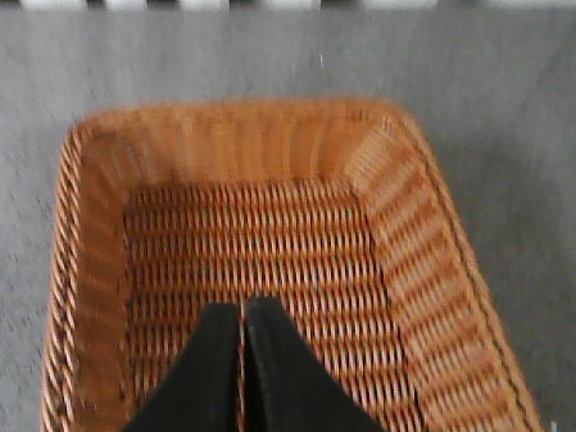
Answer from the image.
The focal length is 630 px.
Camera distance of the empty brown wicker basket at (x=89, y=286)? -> 366 millimeters.
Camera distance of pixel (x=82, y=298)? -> 356 millimeters.
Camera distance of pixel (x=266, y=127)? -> 438 millimeters.
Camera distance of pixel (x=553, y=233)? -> 502 millimeters.
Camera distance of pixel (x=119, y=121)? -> 417 millimeters.
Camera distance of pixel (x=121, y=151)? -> 431 millimeters.
